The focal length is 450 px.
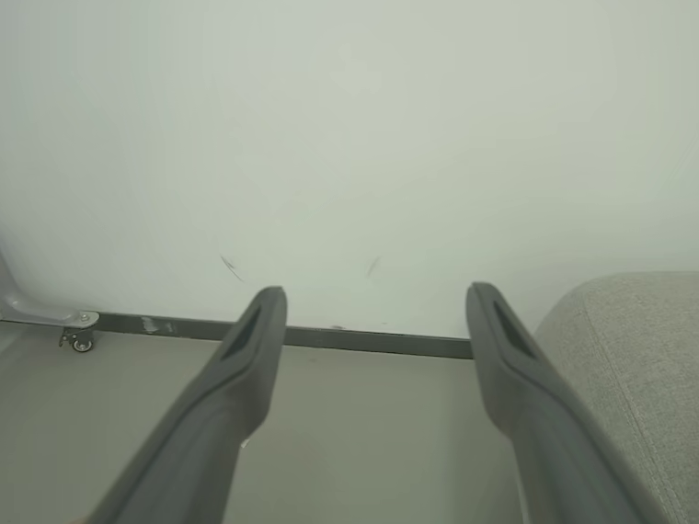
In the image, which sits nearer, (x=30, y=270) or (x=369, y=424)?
(x=369, y=424)

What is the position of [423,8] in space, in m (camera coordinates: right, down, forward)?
(0.092, -0.314, 0.572)

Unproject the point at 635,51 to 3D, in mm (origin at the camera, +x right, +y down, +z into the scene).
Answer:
(348, -256, 554)

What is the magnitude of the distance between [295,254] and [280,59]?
0.999 feet

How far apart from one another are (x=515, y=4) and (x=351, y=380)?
0.608 metres

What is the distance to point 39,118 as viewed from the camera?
0.732 metres

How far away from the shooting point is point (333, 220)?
0.738 metres

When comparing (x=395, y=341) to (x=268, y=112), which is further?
(x=395, y=341)

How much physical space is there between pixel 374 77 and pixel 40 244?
70.0cm

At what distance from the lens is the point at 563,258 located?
2.319ft

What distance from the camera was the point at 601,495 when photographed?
6.2 centimetres

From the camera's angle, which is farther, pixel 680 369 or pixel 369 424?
pixel 369 424

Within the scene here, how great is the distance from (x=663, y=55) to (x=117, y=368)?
0.979m

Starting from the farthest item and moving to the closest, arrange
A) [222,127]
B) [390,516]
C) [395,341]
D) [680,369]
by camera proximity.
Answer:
[395,341]
[222,127]
[390,516]
[680,369]

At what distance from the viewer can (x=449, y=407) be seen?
0.742 metres

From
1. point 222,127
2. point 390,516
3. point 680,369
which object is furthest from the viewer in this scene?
point 222,127

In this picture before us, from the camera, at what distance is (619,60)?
0.561m

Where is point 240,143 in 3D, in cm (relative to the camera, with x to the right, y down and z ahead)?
(-16.5, -17.9, 69.9)

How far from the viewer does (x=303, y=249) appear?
775 mm

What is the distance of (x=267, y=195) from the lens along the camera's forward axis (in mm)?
735

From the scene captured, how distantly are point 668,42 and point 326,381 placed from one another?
0.686 m

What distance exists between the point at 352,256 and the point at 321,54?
1.017 ft

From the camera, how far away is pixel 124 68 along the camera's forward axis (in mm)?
670
